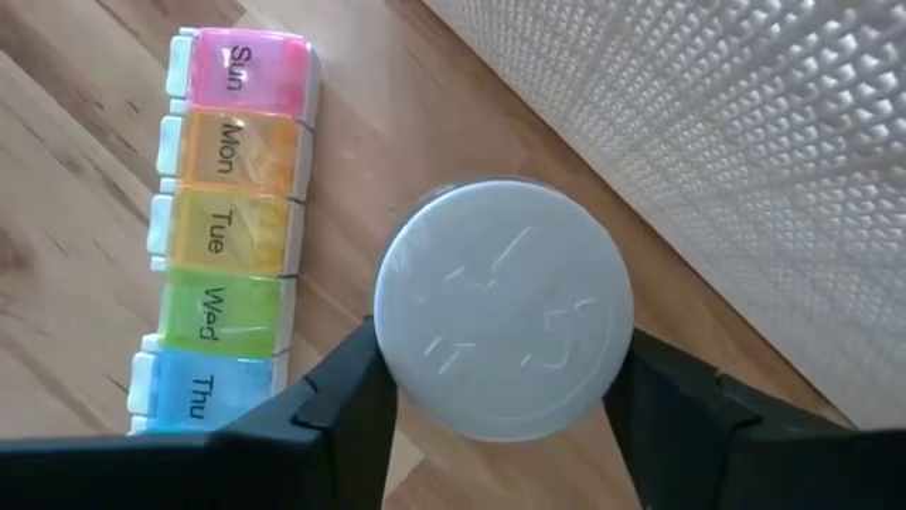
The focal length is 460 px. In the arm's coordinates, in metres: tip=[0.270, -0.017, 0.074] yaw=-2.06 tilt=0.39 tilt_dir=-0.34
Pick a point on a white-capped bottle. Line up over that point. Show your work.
White-capped bottle: at (504, 344)
Where the gripper would land: (504, 334)
Gap right in the picture ≈ 0.000 m
Gap up in the picture ≈ 0.001 m
Picture right, in the arm's axes = (cos(yaw), sin(yaw)) = (cos(-2.06), sin(-2.06)) = (-0.470, -0.883)
Picture up, in the arm's axes = (-sin(yaw), cos(yaw)) = (0.883, -0.470)
Move = gap right × picture right + gap up × picture up = 0.000 × (-0.470, -0.883) + 0.001 × (0.883, -0.470) = (0.001, 0.000) m
New position = tip + move = (0.270, -0.017) + (0.001, 0.000) = (0.271, -0.017) m
Distance to move = √(0.001² + 0.000²) = 0.001 m
Lined up before the move (within 0.02 m)? 0.001 < 0.02, so yes
